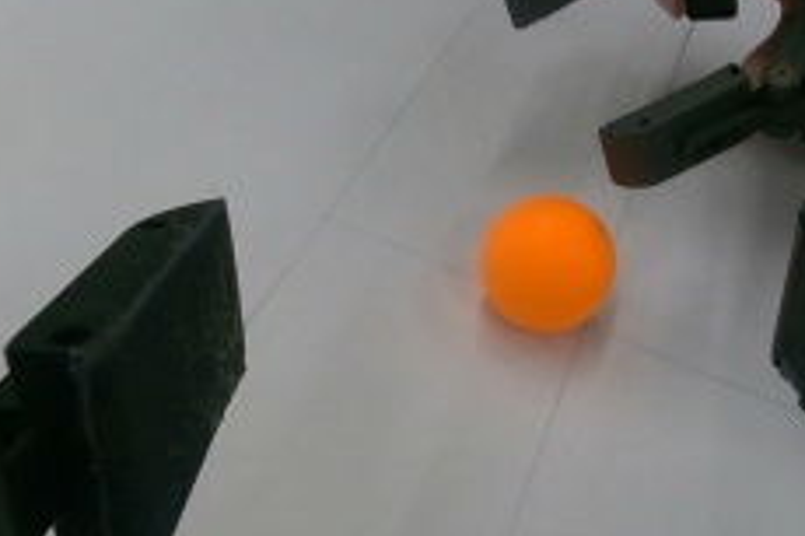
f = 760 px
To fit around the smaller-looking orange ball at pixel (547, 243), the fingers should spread 4 cm.
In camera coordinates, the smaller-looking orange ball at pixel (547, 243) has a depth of 21 cm.
